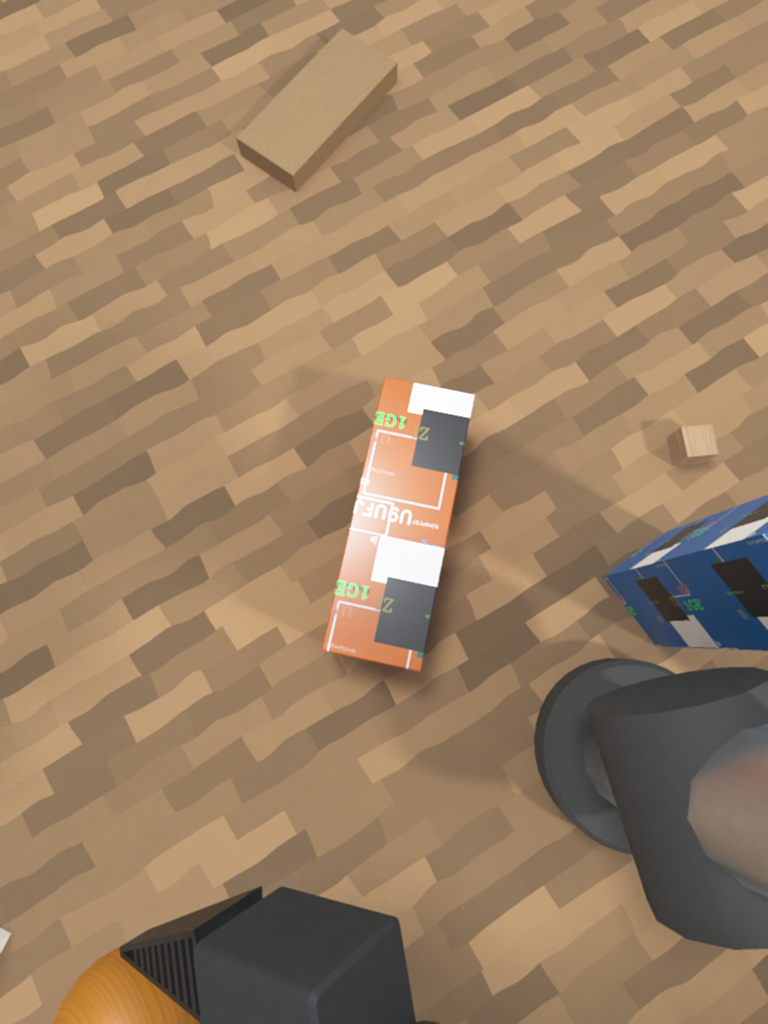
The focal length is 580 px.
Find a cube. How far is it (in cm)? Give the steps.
Position in the image: (692, 445)
Edge pixels: (688, 426), (696, 463)
Apparent size = sqrt((696 - 688)^2 + (463 - 426)^2) = 38 px
Actual size ≈ 3.2 cm
Distance = focal length * actual size / apparent size = 580 * 3.2 / 38 = 48.8 cm
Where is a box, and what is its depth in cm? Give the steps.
Position in the image: (399, 525)
Edge pixels: (371, 660), (426, 385)
Apparent size = sqrt((426 - 371)^2 + (660 - 385)^2) = 280 px
Actual size ≈ 20.6 cm
Distance = focal length * actual size / apparent size = 580 * 20.6 / 280 = 42.7 cm
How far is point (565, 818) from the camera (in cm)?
44.6
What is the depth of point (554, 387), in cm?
52.0
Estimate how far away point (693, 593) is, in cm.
37.0
